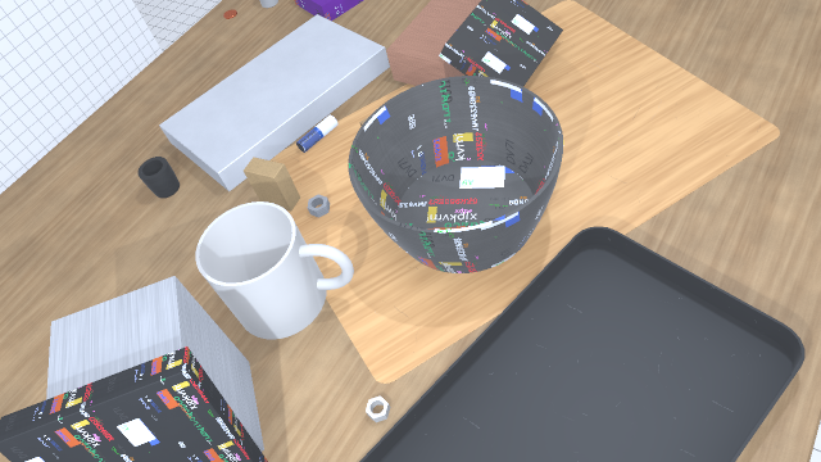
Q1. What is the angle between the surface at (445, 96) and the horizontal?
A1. 80°

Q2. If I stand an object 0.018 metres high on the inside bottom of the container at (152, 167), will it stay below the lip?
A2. yes

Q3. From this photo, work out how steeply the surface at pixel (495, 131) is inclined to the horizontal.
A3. 74°

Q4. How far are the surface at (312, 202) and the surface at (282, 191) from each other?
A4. 0.031 metres

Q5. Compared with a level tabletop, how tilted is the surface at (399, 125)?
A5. 78°

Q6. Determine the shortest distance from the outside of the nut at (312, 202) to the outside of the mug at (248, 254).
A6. 0.051 metres

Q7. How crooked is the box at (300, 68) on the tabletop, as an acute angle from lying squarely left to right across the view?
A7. 45°

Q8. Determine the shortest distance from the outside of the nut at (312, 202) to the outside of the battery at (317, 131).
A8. 0.072 metres

